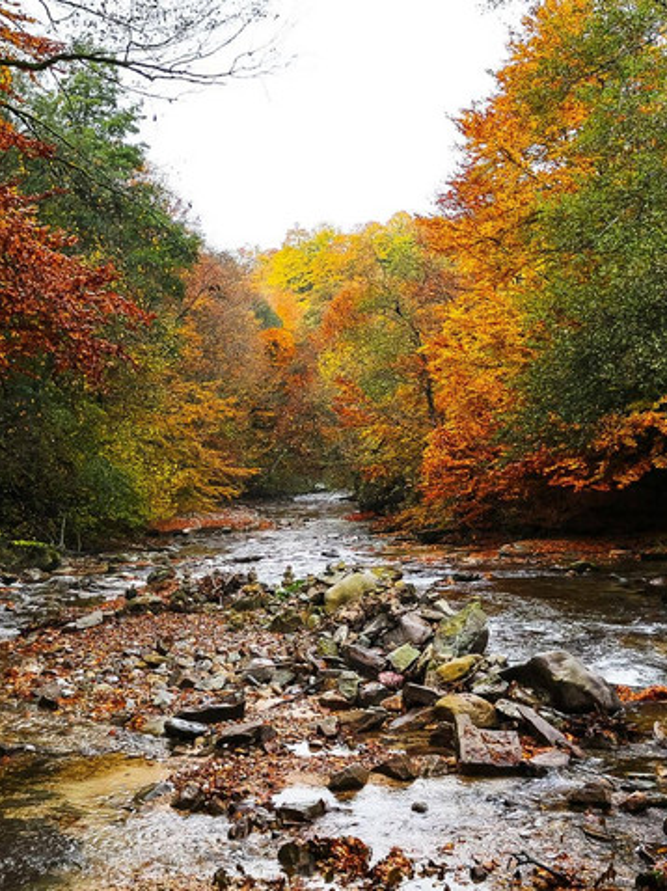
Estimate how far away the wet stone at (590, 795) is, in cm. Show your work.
Edges: (565, 795), (613, 800)
Actual size ≈ 31.2 cm
Apparent size = √((613 - 565)² + (800 - 795)²) = 48 px
Focal length ≈ 740 px
Depth = focal length × actual size / apparent size = 740 × 31.2 / 48 = 481.0 cm
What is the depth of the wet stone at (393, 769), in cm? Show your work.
Edges: (377, 761), (416, 777)
Actual size ≈ 31.0 cm
Apparent size = √((416 - 377)² + (777 - 761)²) = 42 px
Depth = focal length × actual size / apparent size = 740 × 31.0 / 42 = 546.2 cm
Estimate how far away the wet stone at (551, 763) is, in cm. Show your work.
Edges: (527, 767), (569, 754)
Actual size ≈ 32.7 cm
Apparent size = √((569 - 527)² + (767 - 754)²) = 44 px
Depth = focal length × actual size / apparent size = 740 × 32.7 / 44 = 550.0 cm
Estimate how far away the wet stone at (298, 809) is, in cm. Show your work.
Edges: (275, 815), (327, 808)
Actual size ≈ 32.9 cm
Apparent size = √((327 - 275)² + (815 - 808)²) = 52 px
Depth = focal length × actual size / apparent size = 740 × 32.9 / 52 = 468.2 cm
